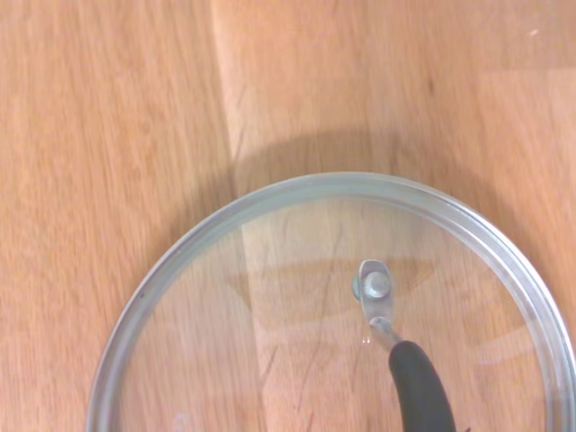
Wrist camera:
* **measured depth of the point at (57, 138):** 196 millimetres.
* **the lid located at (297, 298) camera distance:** 210 millimetres.
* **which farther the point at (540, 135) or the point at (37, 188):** The point at (540, 135).
